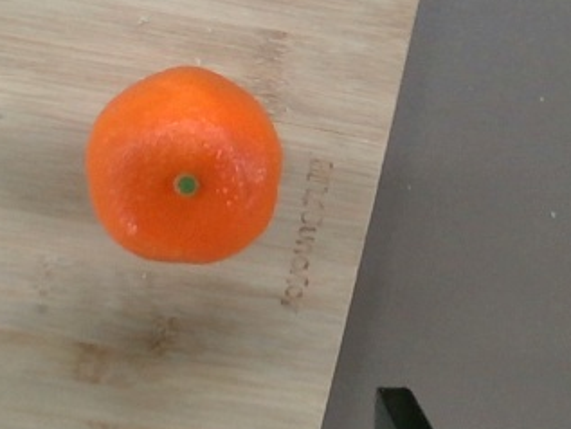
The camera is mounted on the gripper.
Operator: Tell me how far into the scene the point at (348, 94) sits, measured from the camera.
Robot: The point at (348, 94) lies at roughly 296 mm from the camera.
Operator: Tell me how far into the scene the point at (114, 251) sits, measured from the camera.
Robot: The point at (114, 251) lies at roughly 301 mm from the camera.
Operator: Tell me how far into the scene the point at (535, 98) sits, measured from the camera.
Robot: The point at (535, 98) lies at roughly 321 mm from the camera.
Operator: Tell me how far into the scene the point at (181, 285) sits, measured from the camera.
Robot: The point at (181, 285) lies at roughly 309 mm from the camera.
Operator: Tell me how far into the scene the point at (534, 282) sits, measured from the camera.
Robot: The point at (534, 282) lies at roughly 345 mm from the camera.
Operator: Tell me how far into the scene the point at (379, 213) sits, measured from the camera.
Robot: The point at (379, 213) lies at roughly 326 mm from the camera.
